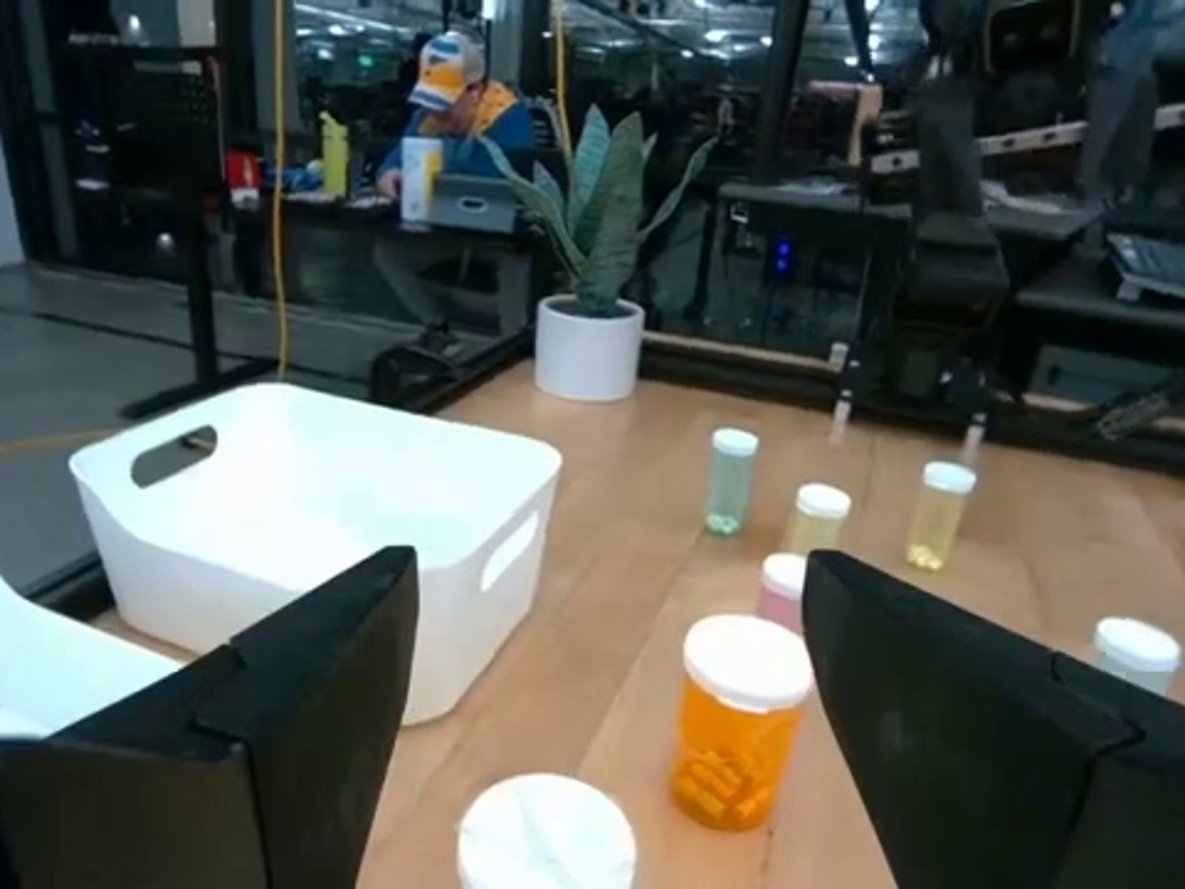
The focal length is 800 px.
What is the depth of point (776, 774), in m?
0.28
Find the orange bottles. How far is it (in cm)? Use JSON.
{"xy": [736, 717], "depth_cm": 26.3}
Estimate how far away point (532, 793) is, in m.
0.21
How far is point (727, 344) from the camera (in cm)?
90.1
